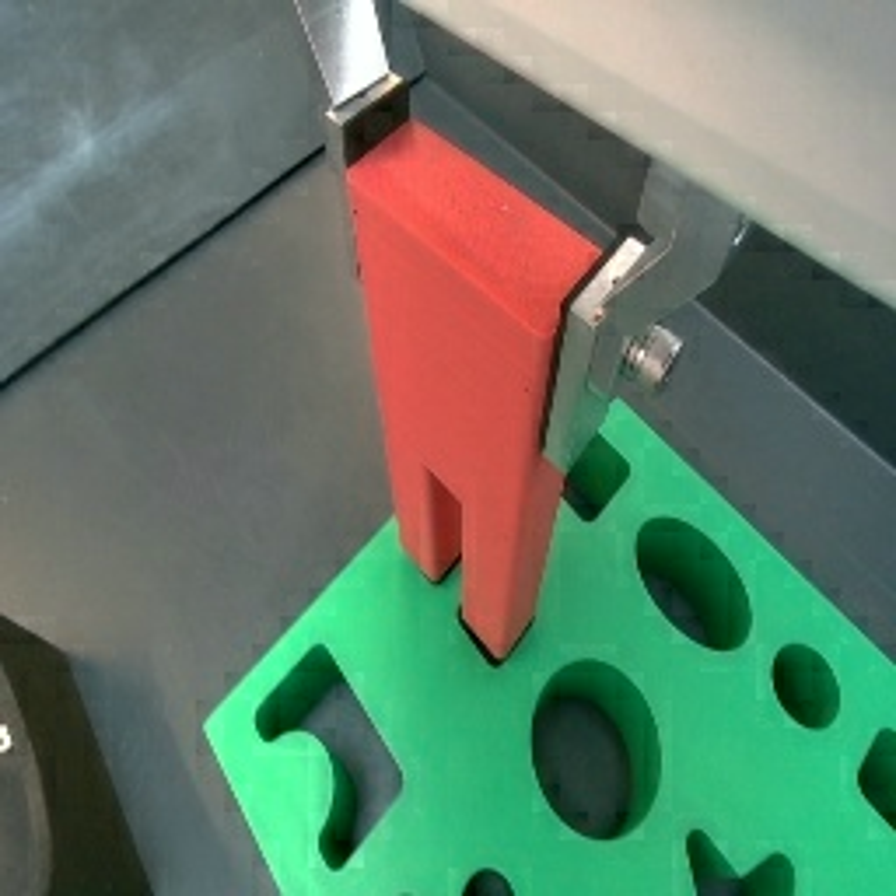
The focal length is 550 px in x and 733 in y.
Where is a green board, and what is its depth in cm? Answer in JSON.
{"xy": [757, 726], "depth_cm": 22.1}
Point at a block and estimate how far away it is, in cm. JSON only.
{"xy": [463, 278], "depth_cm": 11.6}
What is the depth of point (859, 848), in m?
0.202
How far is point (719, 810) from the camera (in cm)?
21.0
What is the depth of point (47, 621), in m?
0.308
